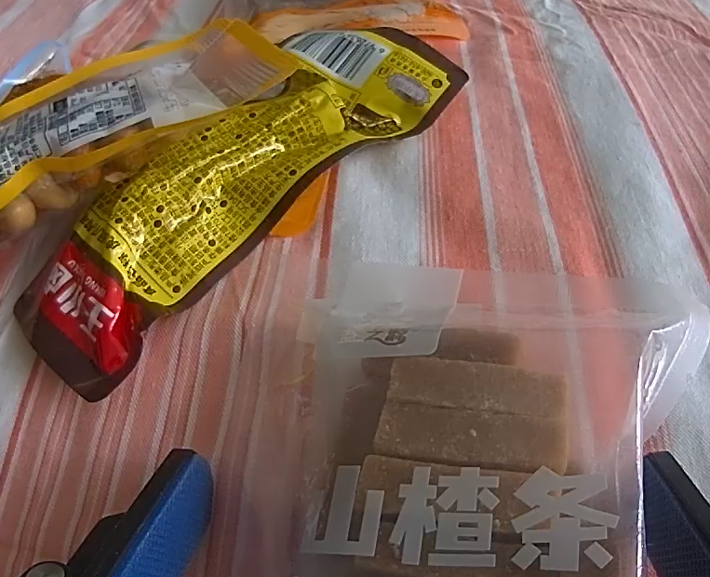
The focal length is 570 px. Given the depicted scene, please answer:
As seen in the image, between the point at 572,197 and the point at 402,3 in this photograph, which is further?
the point at 402,3

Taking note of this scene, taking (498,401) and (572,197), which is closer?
(498,401)

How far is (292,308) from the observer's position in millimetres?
151

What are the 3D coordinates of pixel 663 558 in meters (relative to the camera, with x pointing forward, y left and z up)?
(0.086, -0.056, -0.050)

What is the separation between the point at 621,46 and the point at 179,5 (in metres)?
0.243

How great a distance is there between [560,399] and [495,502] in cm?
2.5

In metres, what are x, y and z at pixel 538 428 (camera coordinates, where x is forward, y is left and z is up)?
(0.099, -0.033, -0.026)

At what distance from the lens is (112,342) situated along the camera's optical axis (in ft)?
0.453

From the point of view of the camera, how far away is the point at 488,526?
0.087m

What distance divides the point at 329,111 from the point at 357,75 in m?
0.024

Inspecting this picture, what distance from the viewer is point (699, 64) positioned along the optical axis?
21.7cm

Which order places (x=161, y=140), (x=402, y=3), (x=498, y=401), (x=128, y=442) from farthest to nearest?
(x=402, y=3), (x=161, y=140), (x=128, y=442), (x=498, y=401)

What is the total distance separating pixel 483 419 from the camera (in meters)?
0.102

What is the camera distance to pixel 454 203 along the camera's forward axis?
0.557 feet

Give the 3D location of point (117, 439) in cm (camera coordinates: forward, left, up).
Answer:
(13.1, 6.0, -3.7)

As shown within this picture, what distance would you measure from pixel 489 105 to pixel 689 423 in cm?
13.4

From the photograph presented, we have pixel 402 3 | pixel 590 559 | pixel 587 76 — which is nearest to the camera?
pixel 590 559

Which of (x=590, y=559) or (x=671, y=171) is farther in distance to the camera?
(x=671, y=171)

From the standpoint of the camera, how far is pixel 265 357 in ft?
0.465

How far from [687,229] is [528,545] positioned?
0.390 ft

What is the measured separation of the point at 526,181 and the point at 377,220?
4.9cm

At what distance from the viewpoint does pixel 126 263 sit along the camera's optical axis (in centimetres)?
14.7

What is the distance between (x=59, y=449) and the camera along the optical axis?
13.0 cm
